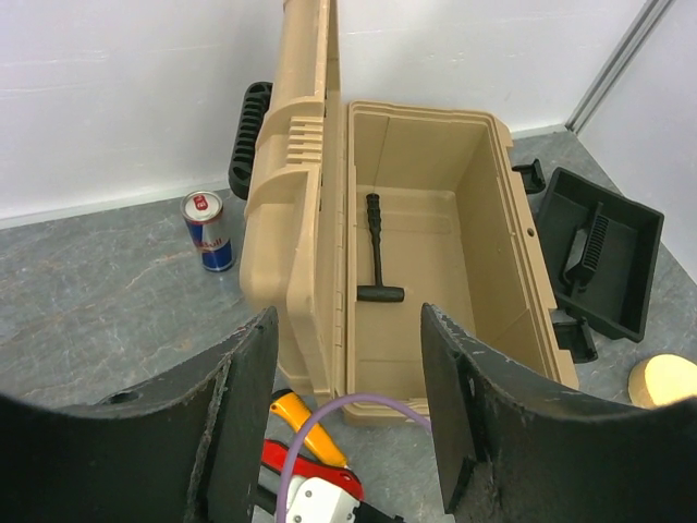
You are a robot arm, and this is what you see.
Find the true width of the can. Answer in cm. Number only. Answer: 4.5
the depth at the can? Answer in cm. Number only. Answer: 54.9
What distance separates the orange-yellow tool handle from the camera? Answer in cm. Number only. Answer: 53.8
